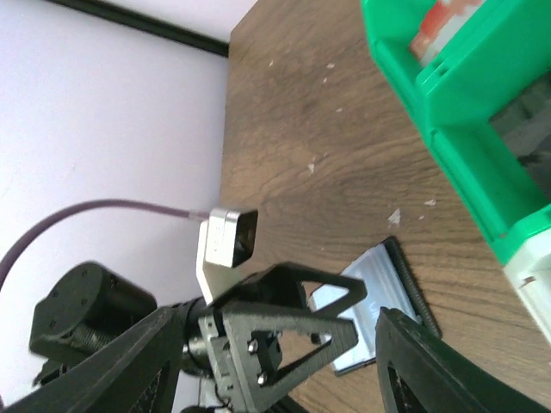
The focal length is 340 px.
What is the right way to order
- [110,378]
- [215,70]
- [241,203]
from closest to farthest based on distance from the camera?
1. [110,378]
2. [241,203]
3. [215,70]

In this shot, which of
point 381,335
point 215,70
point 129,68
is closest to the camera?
point 381,335

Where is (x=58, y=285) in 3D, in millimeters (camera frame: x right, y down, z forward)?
(-160, 59, 248)

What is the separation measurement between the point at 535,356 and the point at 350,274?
17.5 centimetres

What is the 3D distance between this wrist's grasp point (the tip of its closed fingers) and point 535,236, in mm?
152

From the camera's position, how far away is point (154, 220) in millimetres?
767

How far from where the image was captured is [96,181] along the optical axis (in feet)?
2.330

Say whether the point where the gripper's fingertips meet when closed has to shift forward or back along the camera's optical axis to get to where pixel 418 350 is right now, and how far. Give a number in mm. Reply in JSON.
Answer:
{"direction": "back", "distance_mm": 24}

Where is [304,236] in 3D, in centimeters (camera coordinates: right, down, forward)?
(4.3, 4.2, 47.9)

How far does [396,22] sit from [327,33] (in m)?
0.180

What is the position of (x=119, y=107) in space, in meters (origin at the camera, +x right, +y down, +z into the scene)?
(-0.341, -0.219, 0.736)

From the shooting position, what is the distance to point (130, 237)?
0.741 metres

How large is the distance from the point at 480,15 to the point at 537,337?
217 millimetres

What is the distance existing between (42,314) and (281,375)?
0.569 ft

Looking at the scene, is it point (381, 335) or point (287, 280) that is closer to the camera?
point (381, 335)

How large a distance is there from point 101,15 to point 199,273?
0.717 metres

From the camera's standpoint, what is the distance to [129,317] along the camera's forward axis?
9.60 inches

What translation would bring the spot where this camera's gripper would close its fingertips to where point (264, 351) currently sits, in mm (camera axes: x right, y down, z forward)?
(-7, 58, 119)

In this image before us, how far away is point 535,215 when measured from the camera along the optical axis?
171 mm

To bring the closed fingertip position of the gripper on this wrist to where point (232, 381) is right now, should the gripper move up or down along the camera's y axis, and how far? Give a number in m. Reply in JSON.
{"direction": "down", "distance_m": 0.074}

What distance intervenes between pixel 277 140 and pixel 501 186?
0.382 metres

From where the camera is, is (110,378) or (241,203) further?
(241,203)

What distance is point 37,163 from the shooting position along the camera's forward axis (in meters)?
0.659

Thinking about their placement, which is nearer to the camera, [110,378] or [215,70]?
[110,378]

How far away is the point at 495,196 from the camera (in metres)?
0.224

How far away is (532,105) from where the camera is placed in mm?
229

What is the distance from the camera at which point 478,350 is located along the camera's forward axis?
0.866 ft
